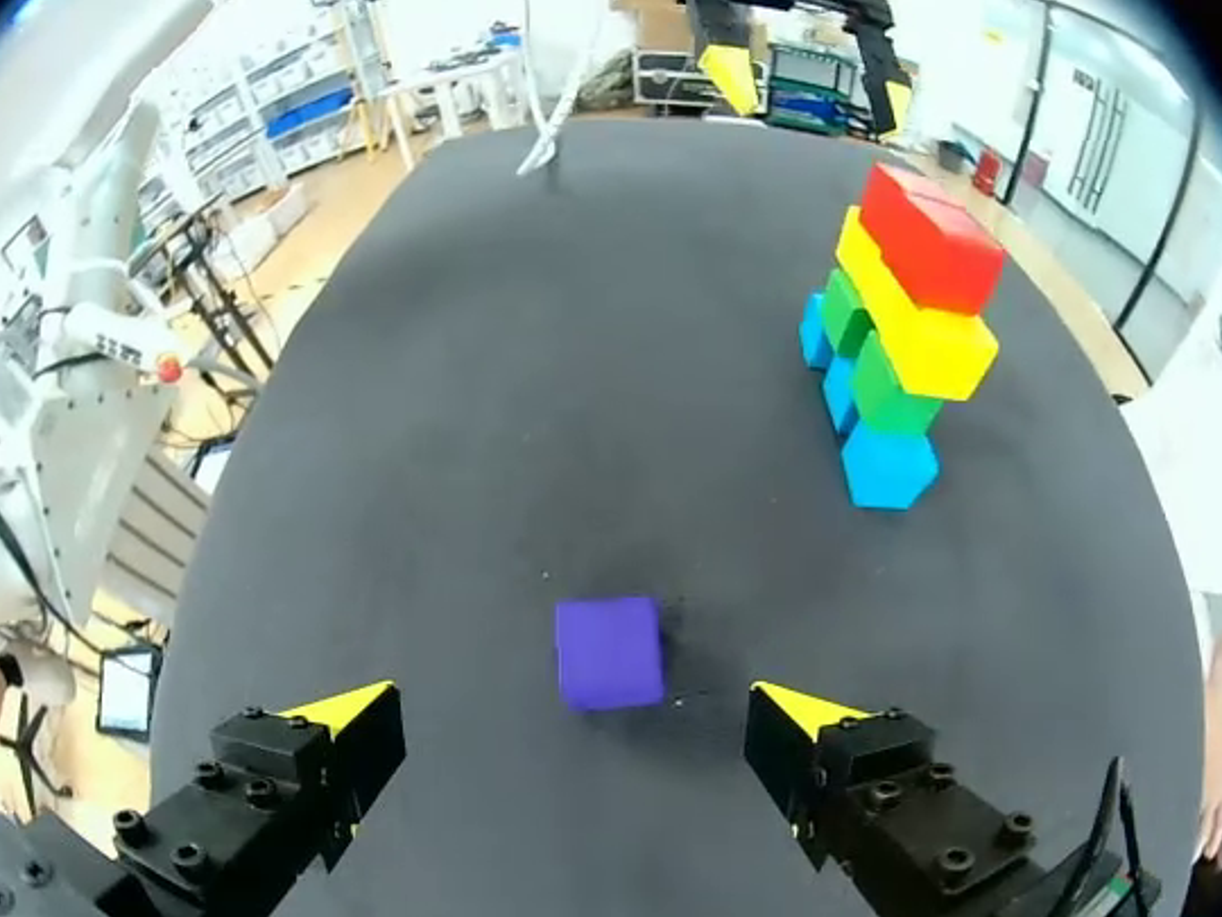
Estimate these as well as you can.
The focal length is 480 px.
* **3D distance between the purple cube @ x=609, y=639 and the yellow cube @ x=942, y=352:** 0.14 m
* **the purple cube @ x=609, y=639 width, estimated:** 0.03 m
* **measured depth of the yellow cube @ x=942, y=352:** 0.12 m
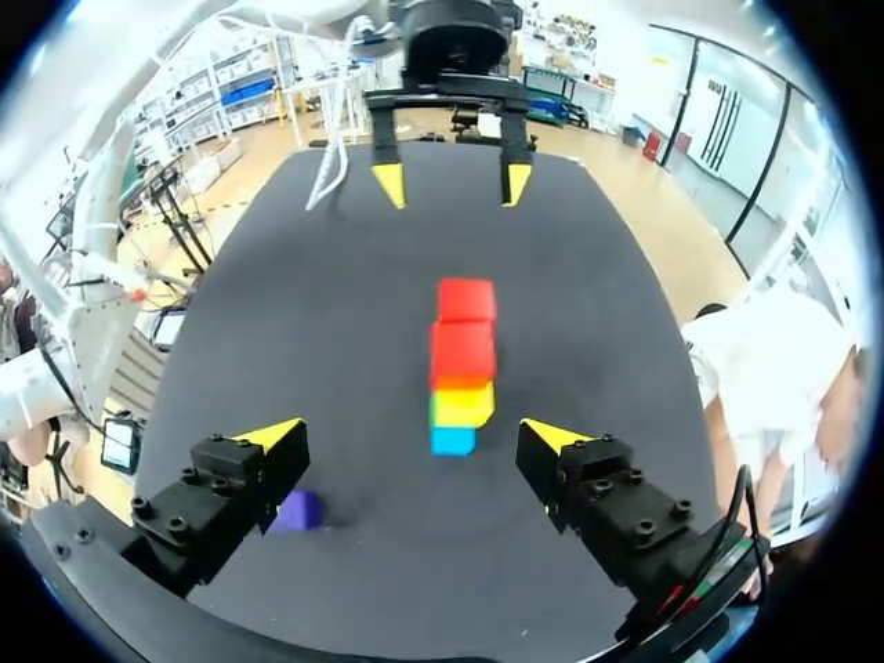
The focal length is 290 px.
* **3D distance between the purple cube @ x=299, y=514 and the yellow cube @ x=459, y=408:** 0.14 m
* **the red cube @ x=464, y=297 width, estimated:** 0.03 m
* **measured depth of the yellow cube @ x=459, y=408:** 0.16 m
